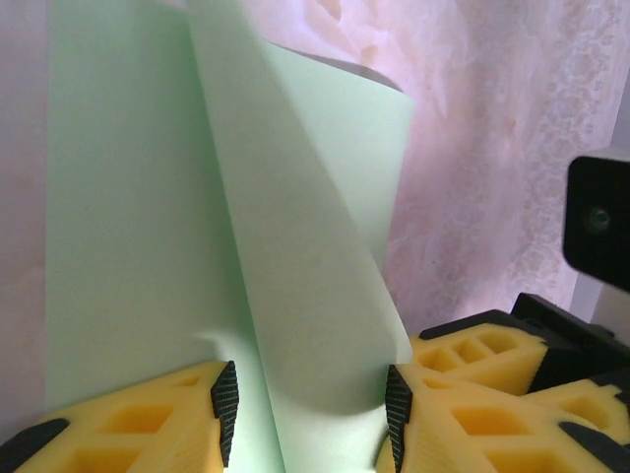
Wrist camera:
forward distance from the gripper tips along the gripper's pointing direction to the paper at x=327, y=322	0.009 metres
